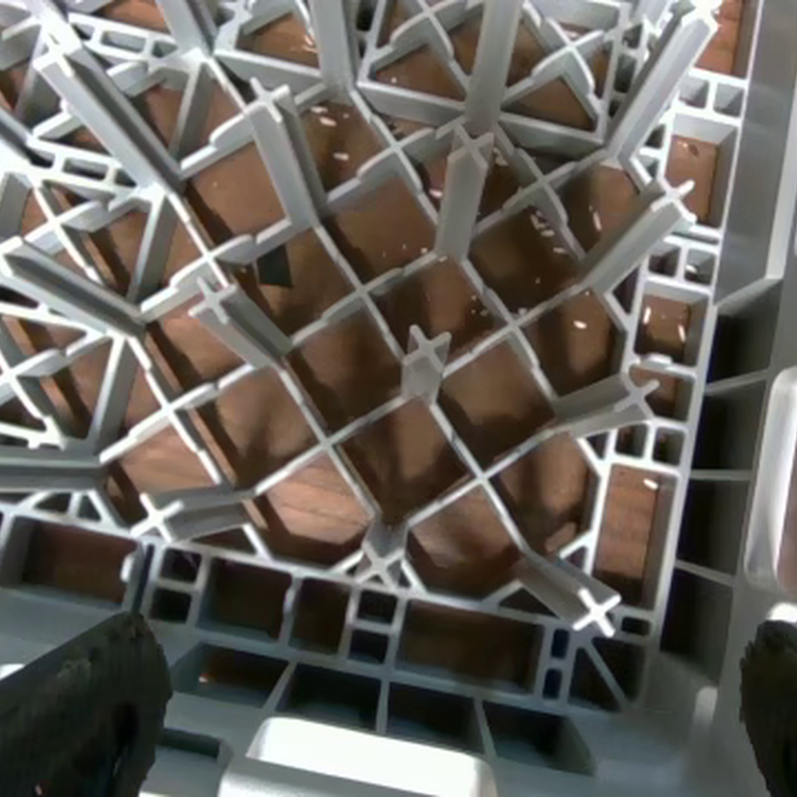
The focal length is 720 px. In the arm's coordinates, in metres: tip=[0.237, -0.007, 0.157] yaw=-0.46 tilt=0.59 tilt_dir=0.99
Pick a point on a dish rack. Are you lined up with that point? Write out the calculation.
Dish rack: pixel (120, 366)
Spot straight below the gripper: (413, 555)
Error right in the image ~ -0.104 m
Error up in the image ~ 0.065 m
Image right, in the arm's axes = (cos(yaw), sin(yaw)) = (cos(-0.46), sin(-0.46)) = (0.896, -0.444)
Image up, in the arm's axes = (-sin(yaw), cos(yaw)) = (0.444, 0.896)
Move = error right * image right + error up * image up = -0.104 * (0.896, -0.444) + 0.065 * (0.444, 0.896) = (-0.064, 0.104) m
Target = tip + move = (0.237, -0.007) + (-0.064, 0.104) = (0.173, 0.097) m
Distance to move = sqrt((-0.064)**2 + 0.104**2) = 0.122 m
Lined up (within 0.02 m)? 0.122 >= 0.02, so no
